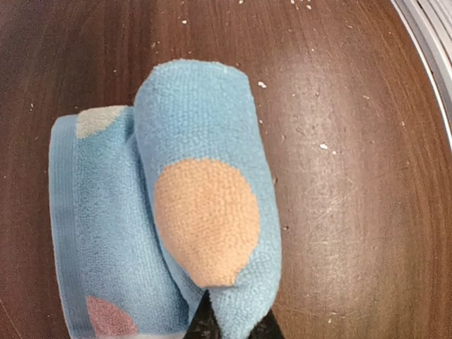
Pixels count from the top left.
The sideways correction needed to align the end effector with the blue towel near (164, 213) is 0.9 inches left.
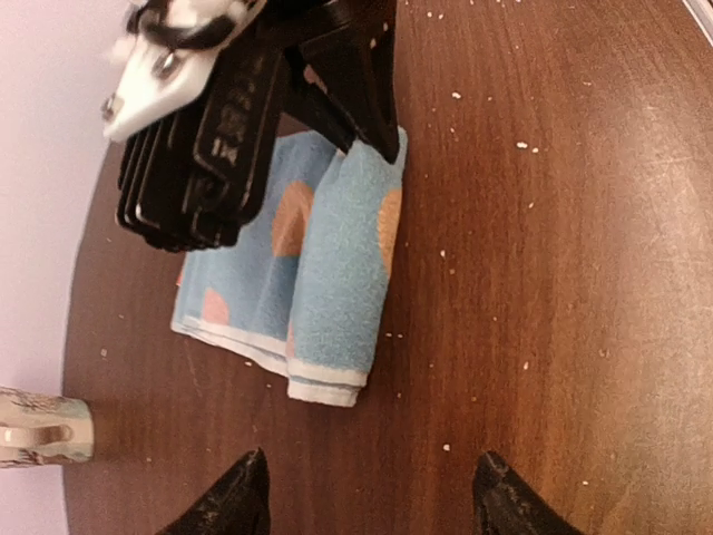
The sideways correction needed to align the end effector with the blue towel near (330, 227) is 0.6 inches left.
